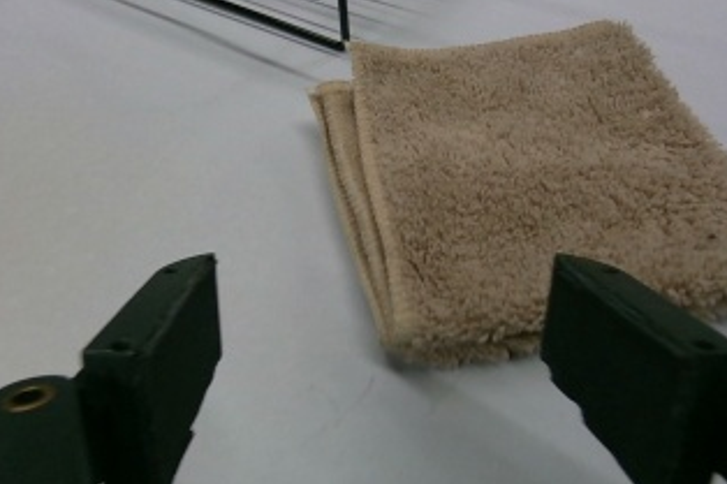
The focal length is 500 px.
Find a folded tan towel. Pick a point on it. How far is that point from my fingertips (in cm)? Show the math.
Where the fingertips would meet: at (376, 290), depth ≈ 11.2 cm
Folded tan towel: at (563, 172), depth ≈ 16.8 cm
Forward = object depth - fingertip depth = 16.8 - 11.2 = 5.6 cm
Right of the fingertips ≈ 6.8 cm
Down from the fingertips ≈ -3.6 cm
Distance = sqrt(forward^2 + right^2 + down^2) = sqrt(5.6^2 + 6.8^2 + (-3.6)^2) = 9.5 cm
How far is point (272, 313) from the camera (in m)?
0.16
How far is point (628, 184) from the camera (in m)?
0.16
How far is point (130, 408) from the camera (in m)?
0.07
